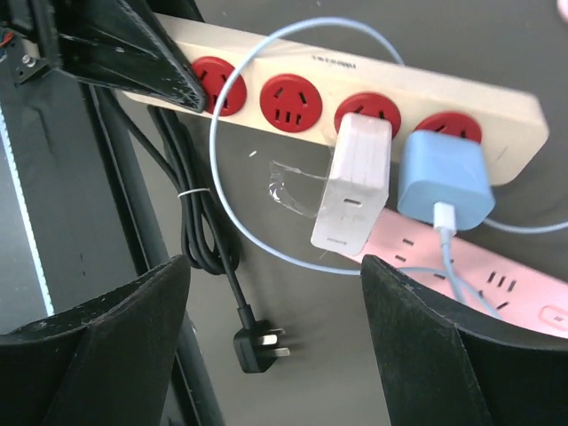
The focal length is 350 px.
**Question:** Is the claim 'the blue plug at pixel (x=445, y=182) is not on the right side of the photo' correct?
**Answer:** No.

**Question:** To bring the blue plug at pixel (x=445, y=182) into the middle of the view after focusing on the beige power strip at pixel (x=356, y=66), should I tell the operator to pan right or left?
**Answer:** Right.

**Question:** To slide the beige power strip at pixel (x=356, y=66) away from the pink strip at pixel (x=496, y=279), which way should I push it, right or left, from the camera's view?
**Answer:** Left.

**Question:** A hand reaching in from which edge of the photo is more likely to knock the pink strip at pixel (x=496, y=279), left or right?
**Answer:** Right.

